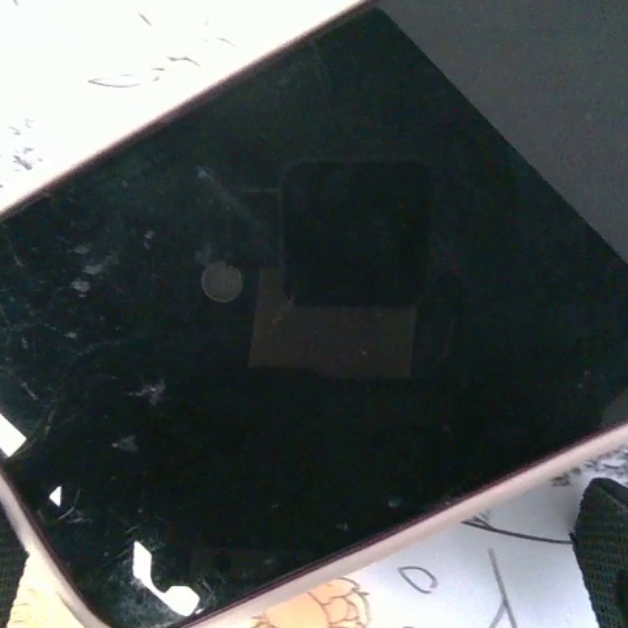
Operator: Are you pointing at the phone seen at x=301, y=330 closely enough that the miss is under 1.4 cm? Return a boolean.
Robot: false
Operator: Need depth of the phone from the camera. Use a full sentence.
Robot: The z-distance from the camera to the phone is 8.7 cm.
